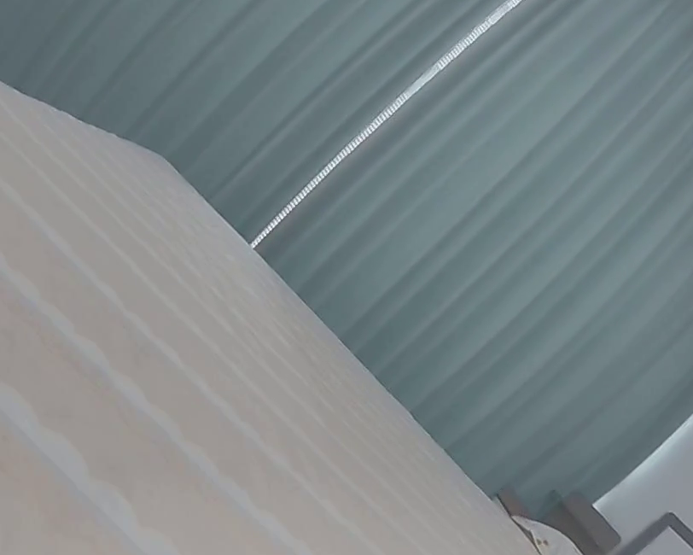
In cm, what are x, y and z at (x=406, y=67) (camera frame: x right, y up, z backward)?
(20.0, 66.8, -137.7)

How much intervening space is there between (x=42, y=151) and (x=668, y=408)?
84.06 inches

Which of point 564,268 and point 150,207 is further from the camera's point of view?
point 564,268

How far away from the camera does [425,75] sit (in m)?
1.383

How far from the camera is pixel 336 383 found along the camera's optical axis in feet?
2.235

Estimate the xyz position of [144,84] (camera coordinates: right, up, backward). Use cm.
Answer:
(-64.0, 65.6, -132.9)

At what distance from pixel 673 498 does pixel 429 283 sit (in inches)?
49.09

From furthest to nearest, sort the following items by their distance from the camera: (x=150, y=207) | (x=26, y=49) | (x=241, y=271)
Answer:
(x=26, y=49) → (x=241, y=271) → (x=150, y=207)

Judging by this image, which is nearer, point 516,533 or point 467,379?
point 516,533

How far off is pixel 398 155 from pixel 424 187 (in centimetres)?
12.7

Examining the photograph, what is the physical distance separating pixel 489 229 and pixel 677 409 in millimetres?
1143

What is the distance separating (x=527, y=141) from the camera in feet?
4.682

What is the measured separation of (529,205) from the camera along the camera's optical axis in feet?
4.753

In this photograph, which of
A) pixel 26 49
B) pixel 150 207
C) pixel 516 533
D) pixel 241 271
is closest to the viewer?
pixel 150 207

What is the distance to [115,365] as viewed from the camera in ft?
0.737

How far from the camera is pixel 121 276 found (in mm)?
326

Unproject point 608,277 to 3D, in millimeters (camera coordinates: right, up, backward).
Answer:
(936, 26, -1494)

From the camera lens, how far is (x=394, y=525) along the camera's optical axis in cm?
38.9

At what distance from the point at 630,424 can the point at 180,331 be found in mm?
1858

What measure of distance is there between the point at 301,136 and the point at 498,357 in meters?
0.981

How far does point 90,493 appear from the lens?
140 millimetres

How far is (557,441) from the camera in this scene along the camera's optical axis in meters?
1.555

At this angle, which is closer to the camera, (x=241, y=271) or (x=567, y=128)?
(x=241, y=271)
